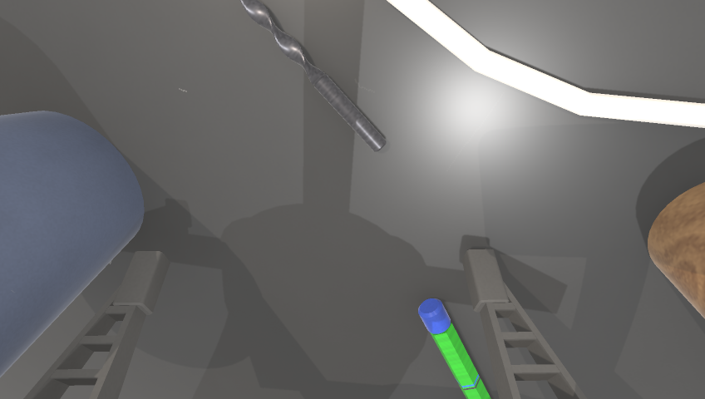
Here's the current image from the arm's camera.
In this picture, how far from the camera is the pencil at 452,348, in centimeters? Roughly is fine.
13 centimeters
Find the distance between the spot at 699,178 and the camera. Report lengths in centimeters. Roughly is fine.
10 centimeters
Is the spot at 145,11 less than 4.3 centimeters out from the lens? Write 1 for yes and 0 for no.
0
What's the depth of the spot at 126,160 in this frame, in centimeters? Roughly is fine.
13 centimeters
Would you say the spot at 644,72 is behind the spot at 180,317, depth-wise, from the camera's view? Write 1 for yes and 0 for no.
0
